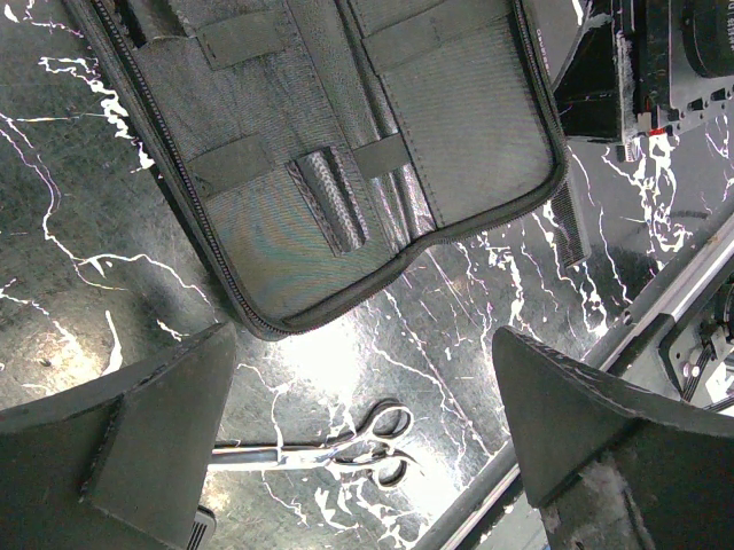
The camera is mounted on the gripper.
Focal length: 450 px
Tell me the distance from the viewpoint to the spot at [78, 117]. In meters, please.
around 0.191 m
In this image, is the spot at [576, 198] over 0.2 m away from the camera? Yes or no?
yes
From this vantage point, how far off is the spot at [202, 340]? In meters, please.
around 0.124 m
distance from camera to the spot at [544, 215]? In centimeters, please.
around 31.5 cm
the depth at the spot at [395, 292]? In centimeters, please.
around 26.8 cm
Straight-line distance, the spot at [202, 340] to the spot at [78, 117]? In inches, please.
around 5.4 in
